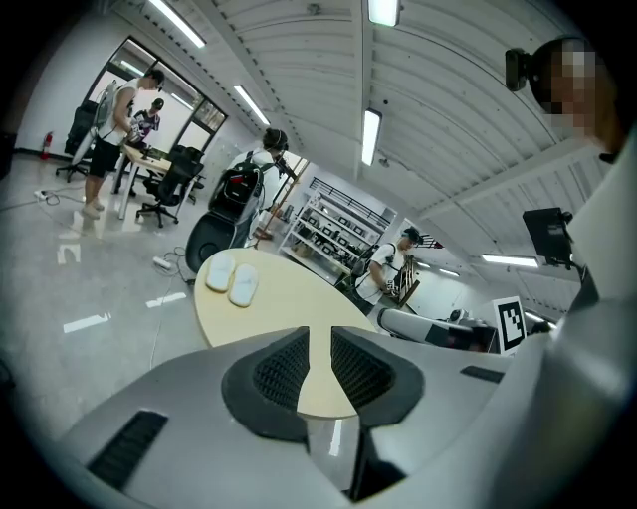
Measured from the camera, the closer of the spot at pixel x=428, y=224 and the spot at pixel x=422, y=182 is the spot at pixel x=422, y=182.
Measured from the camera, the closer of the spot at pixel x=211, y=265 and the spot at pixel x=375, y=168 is the spot at pixel x=211, y=265.
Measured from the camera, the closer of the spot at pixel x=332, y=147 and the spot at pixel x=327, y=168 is the spot at pixel x=332, y=147.
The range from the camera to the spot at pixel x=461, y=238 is 9.9 ft.
